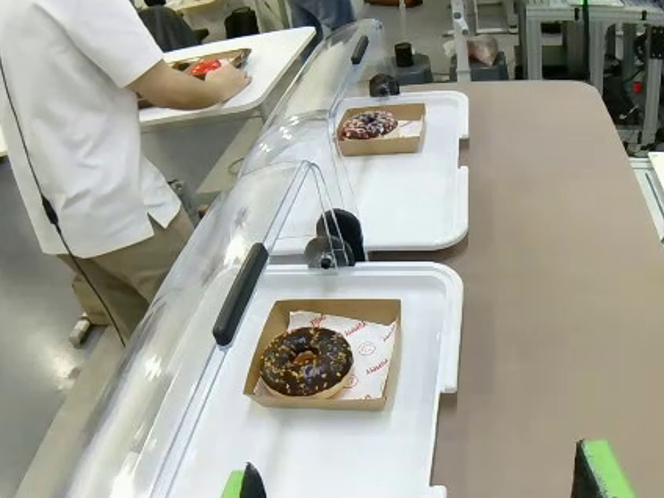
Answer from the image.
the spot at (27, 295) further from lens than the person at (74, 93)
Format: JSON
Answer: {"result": true}
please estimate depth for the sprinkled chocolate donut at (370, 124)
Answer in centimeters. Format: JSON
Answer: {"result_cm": 90.9}
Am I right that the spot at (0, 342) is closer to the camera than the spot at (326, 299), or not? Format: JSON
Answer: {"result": false}
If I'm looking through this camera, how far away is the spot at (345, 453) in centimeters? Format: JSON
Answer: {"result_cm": 48.7}
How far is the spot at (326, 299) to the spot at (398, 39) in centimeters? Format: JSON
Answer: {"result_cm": 348.5}
